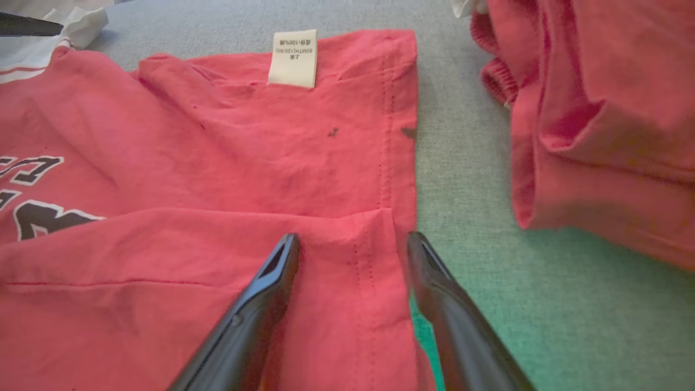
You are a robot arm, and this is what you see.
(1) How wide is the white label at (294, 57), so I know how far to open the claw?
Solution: around 26 mm
